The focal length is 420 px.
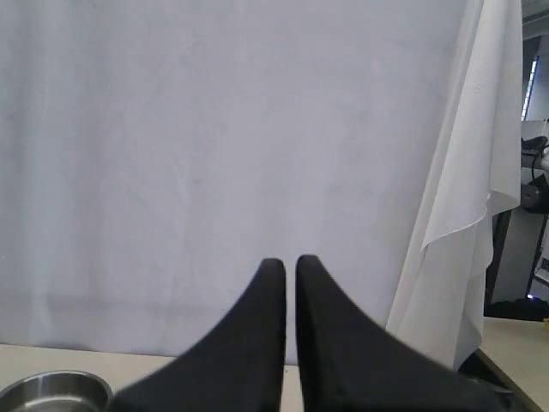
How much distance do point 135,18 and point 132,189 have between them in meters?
0.322

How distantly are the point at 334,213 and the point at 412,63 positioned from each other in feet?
1.098

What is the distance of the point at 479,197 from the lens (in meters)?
0.822

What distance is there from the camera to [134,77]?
0.806m

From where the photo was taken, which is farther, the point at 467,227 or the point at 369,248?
the point at 369,248

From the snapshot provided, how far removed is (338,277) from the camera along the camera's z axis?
2.997 feet

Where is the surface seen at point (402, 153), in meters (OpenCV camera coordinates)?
(0.266, -0.074, 0.873)

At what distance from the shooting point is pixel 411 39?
2.739ft

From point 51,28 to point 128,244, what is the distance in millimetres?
428

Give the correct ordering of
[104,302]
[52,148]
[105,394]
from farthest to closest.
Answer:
[104,302], [52,148], [105,394]

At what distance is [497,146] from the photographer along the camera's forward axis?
2.864ft

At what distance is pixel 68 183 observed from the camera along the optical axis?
2.738ft

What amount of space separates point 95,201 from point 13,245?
188 millimetres

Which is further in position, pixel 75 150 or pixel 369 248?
pixel 369 248

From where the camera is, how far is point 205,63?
81.1 cm

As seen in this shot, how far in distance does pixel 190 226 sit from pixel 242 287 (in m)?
0.173

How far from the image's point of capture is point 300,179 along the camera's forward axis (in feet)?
2.841

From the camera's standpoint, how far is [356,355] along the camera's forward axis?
0.067 m

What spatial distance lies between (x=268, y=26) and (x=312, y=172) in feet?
0.973

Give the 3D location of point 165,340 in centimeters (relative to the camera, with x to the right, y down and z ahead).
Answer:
(-23.4, 32.6, 91.7)

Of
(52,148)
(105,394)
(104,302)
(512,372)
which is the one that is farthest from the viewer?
(512,372)

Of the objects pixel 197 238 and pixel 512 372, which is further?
pixel 512 372

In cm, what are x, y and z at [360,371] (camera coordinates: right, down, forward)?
(1.3, 2.6, 6.1)
